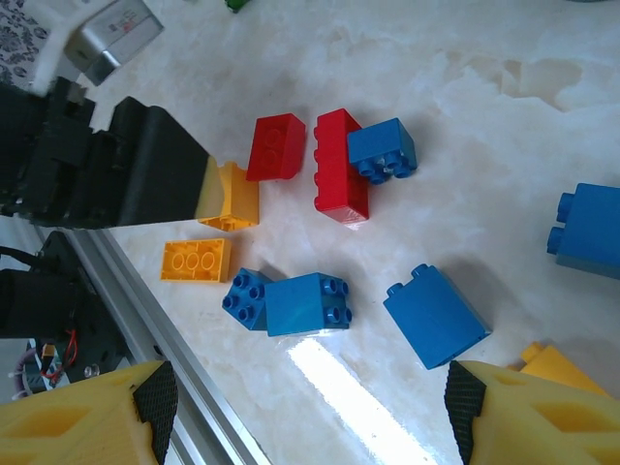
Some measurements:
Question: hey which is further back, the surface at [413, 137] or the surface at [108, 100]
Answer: the surface at [108, 100]

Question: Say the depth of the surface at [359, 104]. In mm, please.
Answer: 264 mm

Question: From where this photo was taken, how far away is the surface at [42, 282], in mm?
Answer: 348 mm

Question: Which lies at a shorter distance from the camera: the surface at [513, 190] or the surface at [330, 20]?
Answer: the surface at [513, 190]

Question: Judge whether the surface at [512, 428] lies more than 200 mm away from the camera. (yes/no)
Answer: no

